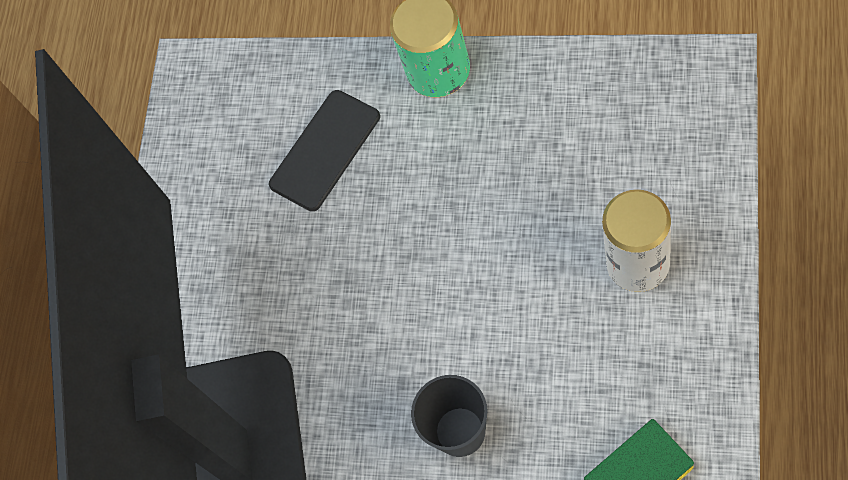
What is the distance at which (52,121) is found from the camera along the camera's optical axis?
3.587 feet

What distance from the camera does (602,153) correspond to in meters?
1.466

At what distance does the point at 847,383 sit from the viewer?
6.792ft

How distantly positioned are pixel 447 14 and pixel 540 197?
22.1 centimetres

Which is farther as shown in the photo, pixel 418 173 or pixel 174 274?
pixel 418 173

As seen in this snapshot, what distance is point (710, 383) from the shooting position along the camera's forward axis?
4.440ft

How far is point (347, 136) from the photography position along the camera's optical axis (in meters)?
1.515

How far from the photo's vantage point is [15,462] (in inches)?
72.61

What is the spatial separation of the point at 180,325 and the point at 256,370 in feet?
0.401

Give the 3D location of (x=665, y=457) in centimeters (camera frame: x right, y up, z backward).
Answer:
(23.5, -21.2, -130.9)

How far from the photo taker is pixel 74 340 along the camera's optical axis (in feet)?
3.404

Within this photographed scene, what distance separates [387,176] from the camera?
149.8cm

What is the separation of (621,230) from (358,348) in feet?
1.036

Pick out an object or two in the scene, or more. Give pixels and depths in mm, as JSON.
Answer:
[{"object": "can", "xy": [637, 240], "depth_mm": 1293}, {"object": "phone", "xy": [324, 150], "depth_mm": 1513}]

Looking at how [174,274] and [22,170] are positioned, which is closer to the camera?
[174,274]

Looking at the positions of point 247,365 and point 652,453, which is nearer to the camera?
point 652,453

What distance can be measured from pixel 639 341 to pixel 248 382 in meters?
0.412

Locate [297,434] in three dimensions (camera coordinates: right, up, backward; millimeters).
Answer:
(-131, -201, -1392)
